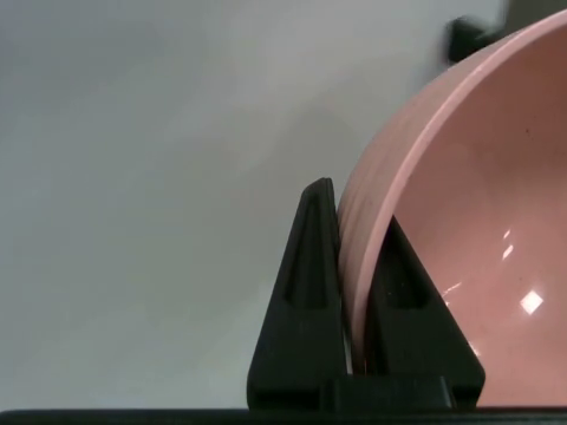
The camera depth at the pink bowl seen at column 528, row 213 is 15.5 cm.
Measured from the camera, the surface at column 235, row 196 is 17.8 cm away.
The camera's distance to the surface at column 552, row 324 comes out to 15.4 cm.
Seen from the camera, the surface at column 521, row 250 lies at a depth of 15.9 cm.
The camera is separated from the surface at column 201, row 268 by 19.4 cm.
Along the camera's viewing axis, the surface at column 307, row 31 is 14.9 cm out.
